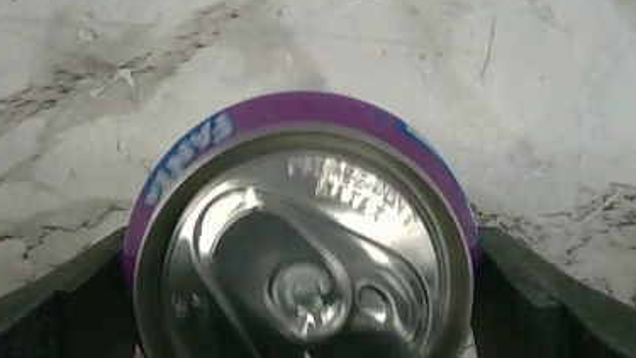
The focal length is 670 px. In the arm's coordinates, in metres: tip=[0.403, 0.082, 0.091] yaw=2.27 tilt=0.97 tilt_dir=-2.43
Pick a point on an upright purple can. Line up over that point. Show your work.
Upright purple can: at (302, 275)
Where the gripper would land: (306, 239)
Error right in the picture: about 0.000 m
Error up in the picture: about -0.006 m
Picture right, in the arm's axes = (cos(yaw), sin(yaw)) = (cos(2.27), sin(2.27)) = (-0.644, 0.765)
Picture up, in the arm's axes = (-sin(yaw), cos(yaw)) = (-0.765, -0.644)
Move = error right * picture right + error up * picture up = 0.000 * (-0.644, 0.765) + (-0.006) * (-0.765, -0.644) = (0.005, 0.004) m
Goal = tip + move = (0.403, 0.082) + (0.005, 0.004) = (0.408, 0.086) m
Distance to move = sqrt(0.005^2 + 0.004^2) = 0.006 m
Lined up before the move (within 0.02 m)? 0.006 < 0.02, so yes
